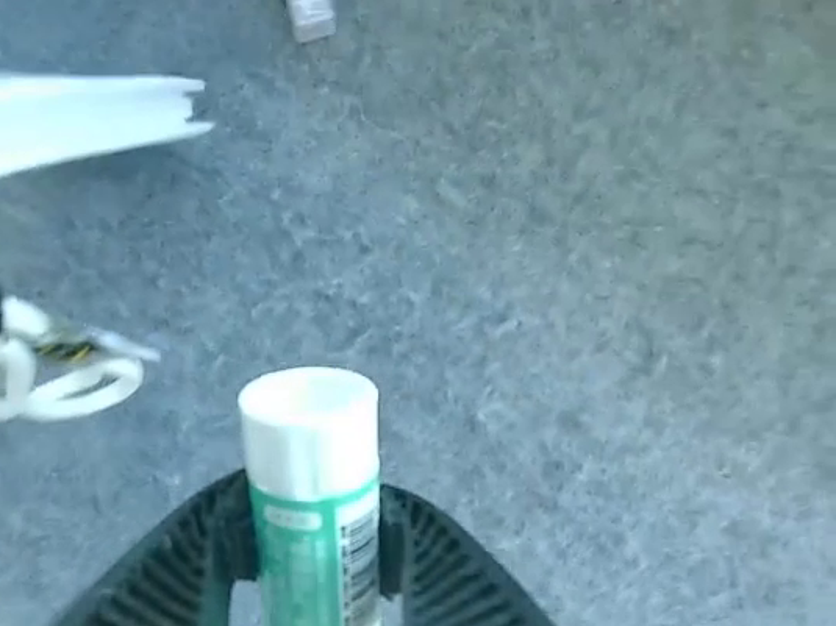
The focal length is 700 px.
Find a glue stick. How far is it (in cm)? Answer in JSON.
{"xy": [313, 536], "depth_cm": 11.3}
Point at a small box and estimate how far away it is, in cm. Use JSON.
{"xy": [308, 13], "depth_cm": 28.8}
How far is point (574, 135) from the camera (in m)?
0.288
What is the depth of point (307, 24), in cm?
29.0
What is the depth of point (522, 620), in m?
0.093
